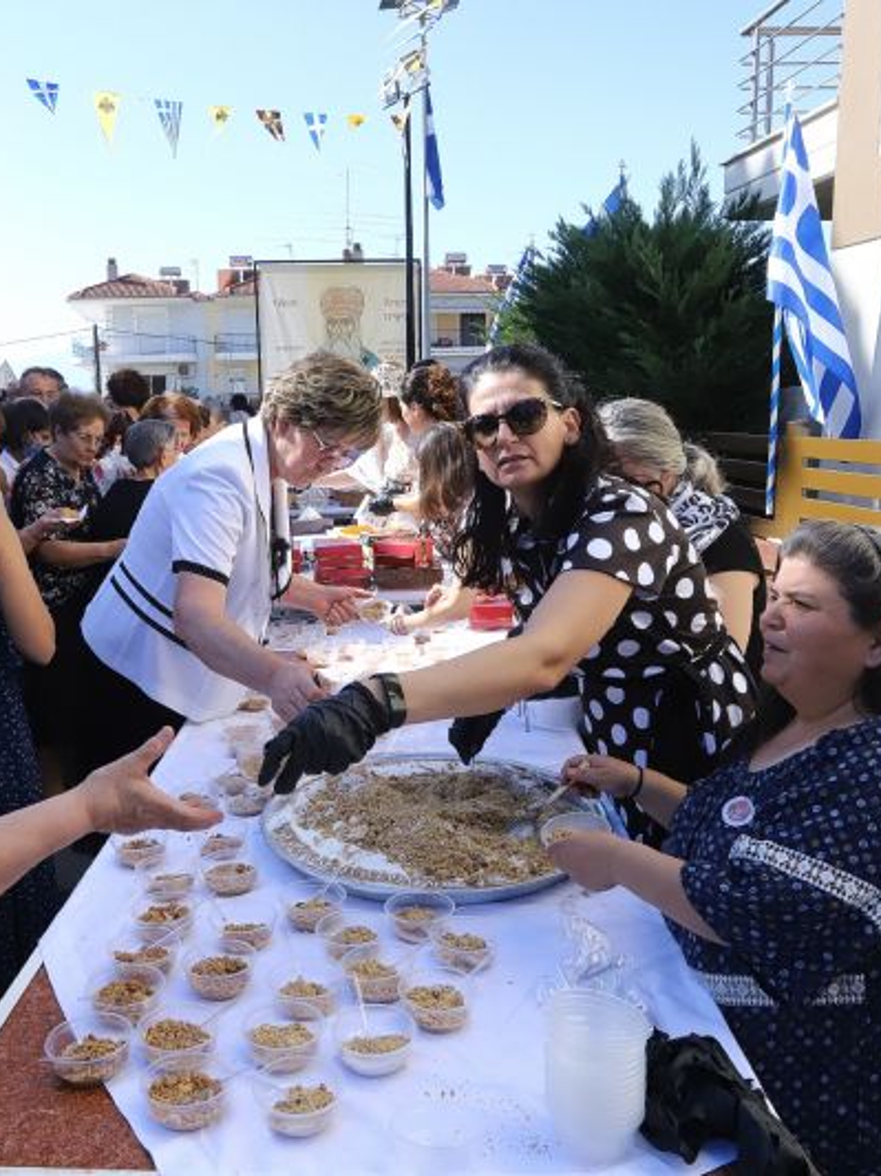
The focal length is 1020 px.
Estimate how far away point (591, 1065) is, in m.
1.230
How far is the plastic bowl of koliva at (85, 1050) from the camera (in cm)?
140.9
